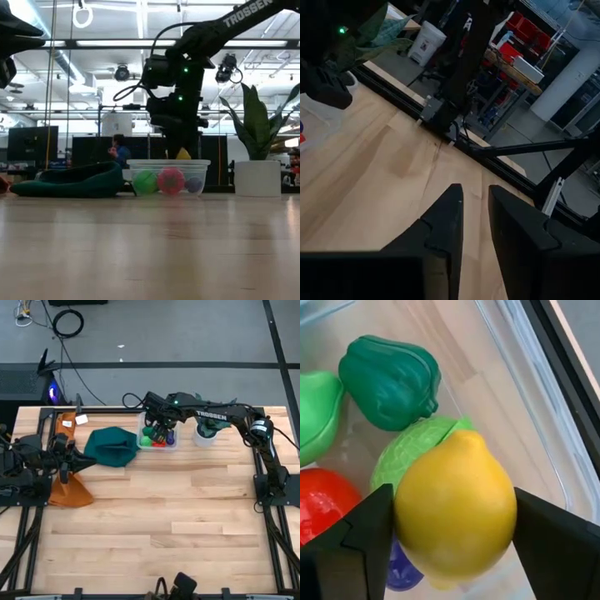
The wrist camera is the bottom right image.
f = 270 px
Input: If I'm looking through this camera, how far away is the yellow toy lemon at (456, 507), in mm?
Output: ~85 mm
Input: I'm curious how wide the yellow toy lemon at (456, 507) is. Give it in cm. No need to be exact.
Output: ~5 cm
